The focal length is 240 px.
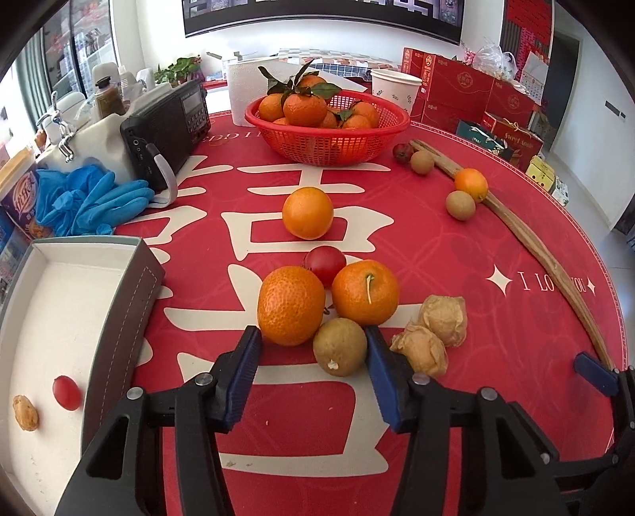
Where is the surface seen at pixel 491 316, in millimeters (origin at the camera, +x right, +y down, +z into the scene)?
(121, 30, 130)

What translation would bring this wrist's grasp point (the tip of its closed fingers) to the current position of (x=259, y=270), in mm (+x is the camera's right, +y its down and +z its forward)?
(-32, -36, 22)

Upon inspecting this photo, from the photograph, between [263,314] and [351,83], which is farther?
[351,83]

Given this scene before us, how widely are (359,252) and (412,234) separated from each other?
0.05 meters

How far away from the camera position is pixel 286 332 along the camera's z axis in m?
0.10

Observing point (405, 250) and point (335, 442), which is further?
point (405, 250)

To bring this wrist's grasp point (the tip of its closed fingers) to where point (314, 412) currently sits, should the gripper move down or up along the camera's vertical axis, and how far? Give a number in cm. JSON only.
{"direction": "down", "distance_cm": 3.3}

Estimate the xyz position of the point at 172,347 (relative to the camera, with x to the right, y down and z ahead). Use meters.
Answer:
(-0.081, 0.045, 0.121)

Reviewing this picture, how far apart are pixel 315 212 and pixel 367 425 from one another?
123mm

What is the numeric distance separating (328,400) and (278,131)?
202mm

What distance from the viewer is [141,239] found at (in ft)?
0.38

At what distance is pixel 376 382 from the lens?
0.290 ft

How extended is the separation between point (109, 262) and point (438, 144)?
1.305 feet

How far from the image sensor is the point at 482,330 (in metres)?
0.12

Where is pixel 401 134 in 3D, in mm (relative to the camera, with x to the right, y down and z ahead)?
(124, -189, 283)

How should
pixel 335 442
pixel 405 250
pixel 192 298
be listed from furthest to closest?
pixel 405 250 > pixel 192 298 > pixel 335 442

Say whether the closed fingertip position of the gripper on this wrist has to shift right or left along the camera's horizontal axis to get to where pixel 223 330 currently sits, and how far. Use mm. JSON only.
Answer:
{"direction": "left", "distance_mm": 49}

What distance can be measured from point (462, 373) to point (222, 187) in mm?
235

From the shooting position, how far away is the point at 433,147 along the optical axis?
0.873 feet

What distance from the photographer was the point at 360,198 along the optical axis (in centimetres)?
19.3

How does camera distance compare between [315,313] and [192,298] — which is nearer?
[315,313]

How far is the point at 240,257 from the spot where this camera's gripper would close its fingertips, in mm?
71

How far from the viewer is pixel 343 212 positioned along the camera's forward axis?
18.3 centimetres

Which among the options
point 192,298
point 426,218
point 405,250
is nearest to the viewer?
point 192,298

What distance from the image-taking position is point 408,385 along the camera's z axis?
71 millimetres

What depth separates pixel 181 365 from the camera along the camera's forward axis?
115 mm

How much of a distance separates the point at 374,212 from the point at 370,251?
1.59 inches
